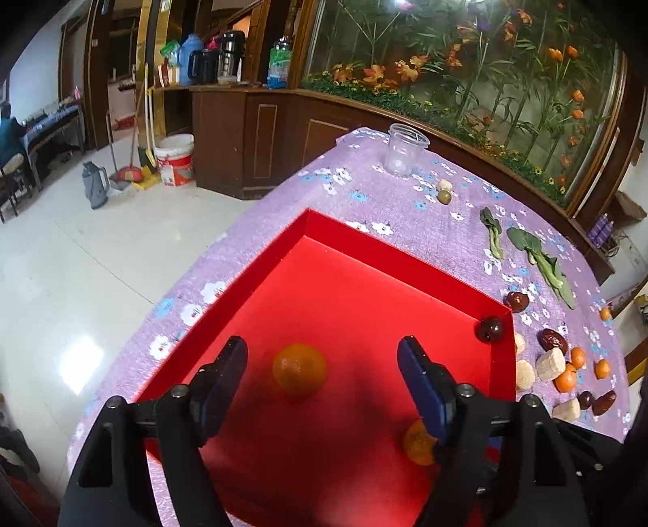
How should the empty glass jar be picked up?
Grip it gently around its sides and keep it upright, since glass can break.
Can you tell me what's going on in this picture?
Two black gripper jaws reach over a red tray holding a few round items, on a table with a purple floral cloth and scattered fruit and vegetable pieces, in a room with a shiny tiled floor.
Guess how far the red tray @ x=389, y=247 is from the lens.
Roughly 222mm.
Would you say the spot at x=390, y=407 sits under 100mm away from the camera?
no
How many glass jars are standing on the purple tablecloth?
Just one
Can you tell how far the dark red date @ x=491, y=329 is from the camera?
193mm or so.
